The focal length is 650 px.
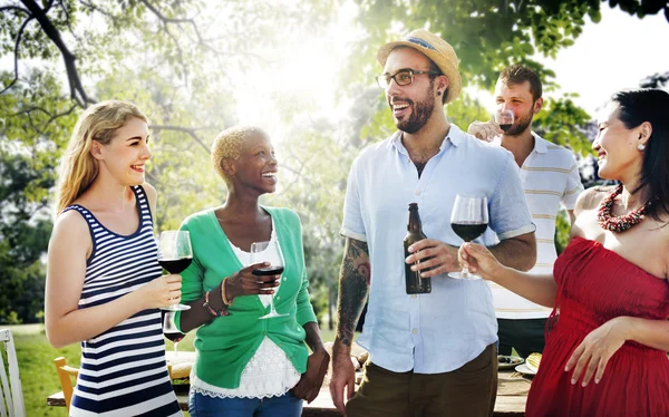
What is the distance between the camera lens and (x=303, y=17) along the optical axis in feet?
38.2

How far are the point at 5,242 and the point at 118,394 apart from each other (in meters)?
15.7

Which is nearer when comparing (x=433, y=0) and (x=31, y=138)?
(x=433, y=0)

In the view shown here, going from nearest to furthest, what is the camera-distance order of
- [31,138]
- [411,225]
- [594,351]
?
[594,351], [411,225], [31,138]

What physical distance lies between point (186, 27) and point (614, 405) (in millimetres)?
11329

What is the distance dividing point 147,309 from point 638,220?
1.95m

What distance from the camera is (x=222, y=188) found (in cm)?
1312

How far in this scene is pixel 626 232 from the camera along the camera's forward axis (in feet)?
7.99

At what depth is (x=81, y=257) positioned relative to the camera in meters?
2.46

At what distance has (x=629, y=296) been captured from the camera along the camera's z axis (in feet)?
7.65

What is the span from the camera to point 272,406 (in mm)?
2727

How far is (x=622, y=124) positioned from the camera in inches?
94.3

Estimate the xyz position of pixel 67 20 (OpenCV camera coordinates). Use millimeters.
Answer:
(-5029, -3538, 12172)

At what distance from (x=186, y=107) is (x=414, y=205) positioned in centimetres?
1159

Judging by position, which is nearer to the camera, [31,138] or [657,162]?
[657,162]

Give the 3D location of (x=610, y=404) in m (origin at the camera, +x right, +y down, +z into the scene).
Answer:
(1.02, 0.72, 2.38)

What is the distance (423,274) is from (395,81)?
0.89 metres

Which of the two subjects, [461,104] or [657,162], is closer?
[657,162]

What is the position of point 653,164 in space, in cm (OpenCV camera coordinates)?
(117, -16, 237)

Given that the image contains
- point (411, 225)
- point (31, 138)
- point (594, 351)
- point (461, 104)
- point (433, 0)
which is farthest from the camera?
point (31, 138)

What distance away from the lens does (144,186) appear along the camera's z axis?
3.00m

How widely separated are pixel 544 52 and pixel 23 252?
17623 millimetres

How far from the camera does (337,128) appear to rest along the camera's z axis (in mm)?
26047
